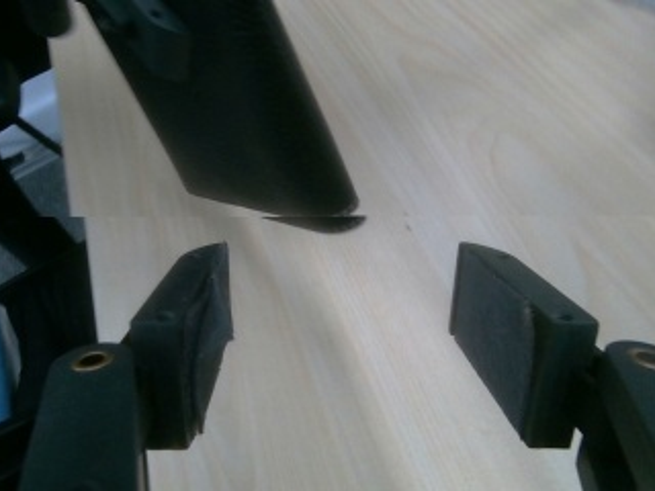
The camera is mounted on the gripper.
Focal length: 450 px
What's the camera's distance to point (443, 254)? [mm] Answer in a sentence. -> I'd say 225 millimeters.
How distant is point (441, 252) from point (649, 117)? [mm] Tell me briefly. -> ~131 millimeters
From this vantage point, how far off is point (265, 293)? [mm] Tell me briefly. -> Approximately 233 millimeters.
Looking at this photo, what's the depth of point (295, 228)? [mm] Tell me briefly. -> Roughly 247 millimeters.
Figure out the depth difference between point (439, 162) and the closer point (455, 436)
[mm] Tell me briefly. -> Roughly 62 millimeters.
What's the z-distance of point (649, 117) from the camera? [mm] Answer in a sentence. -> That's 239 millimeters.
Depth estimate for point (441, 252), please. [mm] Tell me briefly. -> Around 226 millimeters.
